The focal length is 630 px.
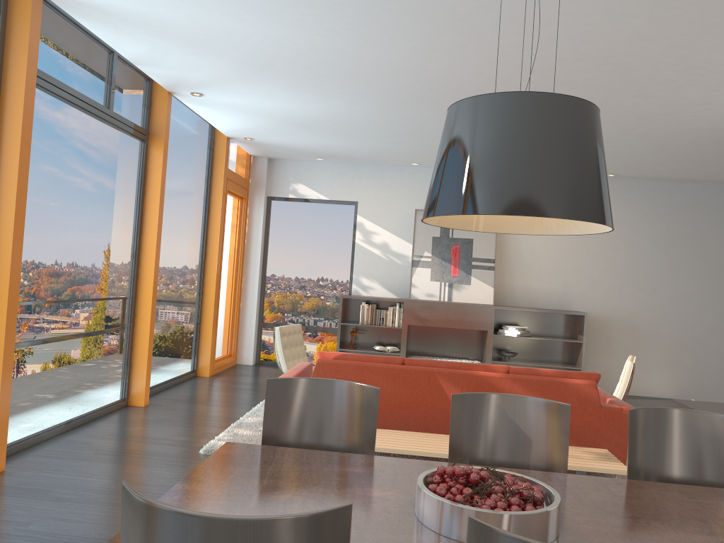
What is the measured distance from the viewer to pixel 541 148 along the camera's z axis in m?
1.66

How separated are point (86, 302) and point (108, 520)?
2.41m

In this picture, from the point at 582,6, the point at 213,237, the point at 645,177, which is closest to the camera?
the point at 582,6

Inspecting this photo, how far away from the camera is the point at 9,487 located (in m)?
3.80

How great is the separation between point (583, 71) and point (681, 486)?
3.48 m

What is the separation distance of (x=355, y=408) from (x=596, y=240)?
24.4ft

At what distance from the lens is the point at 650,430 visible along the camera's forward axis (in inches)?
101

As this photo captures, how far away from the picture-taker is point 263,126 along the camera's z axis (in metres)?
7.52

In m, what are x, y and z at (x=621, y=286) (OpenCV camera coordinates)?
(3.78, 0.30, 9.13)

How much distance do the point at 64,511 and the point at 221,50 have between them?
11.4 ft

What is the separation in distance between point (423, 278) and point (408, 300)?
1.74ft

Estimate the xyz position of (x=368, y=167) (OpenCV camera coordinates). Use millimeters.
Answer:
(102, -1496, 9491)

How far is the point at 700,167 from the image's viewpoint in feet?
26.6

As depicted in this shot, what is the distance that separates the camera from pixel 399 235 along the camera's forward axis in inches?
371

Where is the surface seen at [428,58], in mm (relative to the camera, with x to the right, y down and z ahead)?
(511, -1606, 4848)

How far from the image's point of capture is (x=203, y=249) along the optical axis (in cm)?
814

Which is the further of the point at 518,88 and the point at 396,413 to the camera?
the point at 518,88

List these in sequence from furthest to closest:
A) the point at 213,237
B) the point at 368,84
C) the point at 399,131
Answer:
the point at 213,237
the point at 399,131
the point at 368,84

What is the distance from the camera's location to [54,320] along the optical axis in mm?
4887

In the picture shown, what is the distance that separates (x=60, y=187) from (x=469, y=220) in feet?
12.6

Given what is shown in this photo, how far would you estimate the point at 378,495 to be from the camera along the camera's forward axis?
204cm

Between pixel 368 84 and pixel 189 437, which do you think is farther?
pixel 368 84
